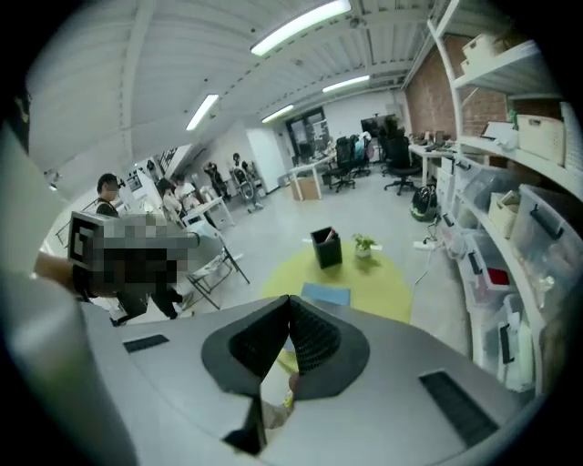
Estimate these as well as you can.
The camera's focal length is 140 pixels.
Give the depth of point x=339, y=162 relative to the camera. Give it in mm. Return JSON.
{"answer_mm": 2816}
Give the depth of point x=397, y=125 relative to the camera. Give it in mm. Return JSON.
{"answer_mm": 3007}
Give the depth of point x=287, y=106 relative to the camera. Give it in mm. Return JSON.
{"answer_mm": 3055}
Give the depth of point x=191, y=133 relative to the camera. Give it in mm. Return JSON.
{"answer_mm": 2868}
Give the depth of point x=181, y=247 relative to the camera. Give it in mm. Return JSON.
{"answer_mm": 163}
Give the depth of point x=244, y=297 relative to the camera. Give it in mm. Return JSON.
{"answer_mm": 1312}
